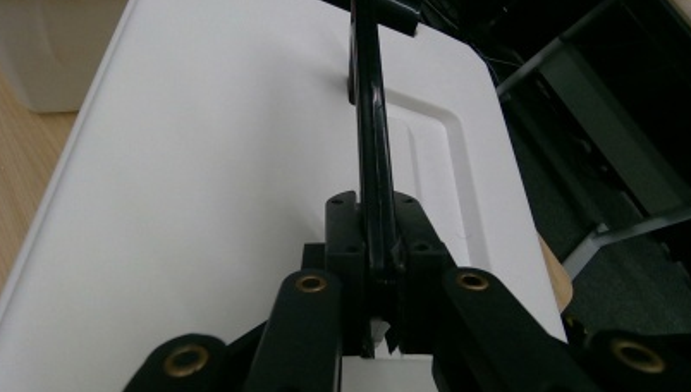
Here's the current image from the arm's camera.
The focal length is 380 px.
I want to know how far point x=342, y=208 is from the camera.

10.1 centimeters

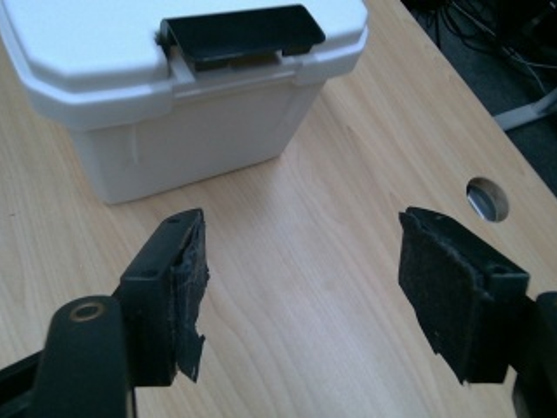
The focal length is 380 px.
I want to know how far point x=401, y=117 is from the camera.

38.7 centimeters

